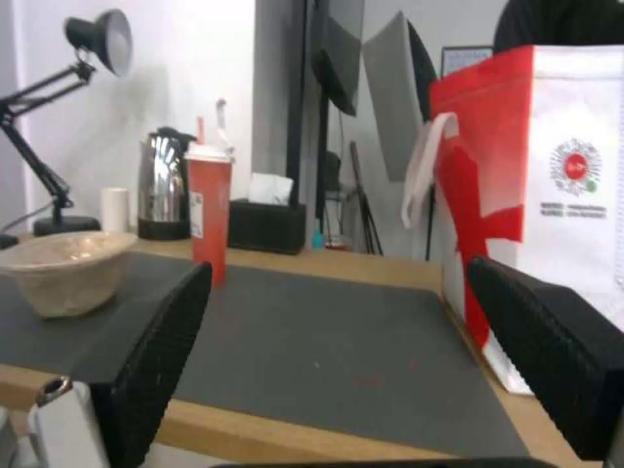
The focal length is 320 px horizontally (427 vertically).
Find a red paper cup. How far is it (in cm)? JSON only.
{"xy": [208, 164], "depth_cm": 54.2}
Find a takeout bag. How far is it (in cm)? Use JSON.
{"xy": [520, 147], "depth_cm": 34.3}
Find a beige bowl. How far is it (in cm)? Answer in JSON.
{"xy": [68, 273], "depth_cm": 39.5}
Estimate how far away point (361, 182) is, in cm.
304.3
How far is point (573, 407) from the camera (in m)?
0.08
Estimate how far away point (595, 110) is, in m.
0.33
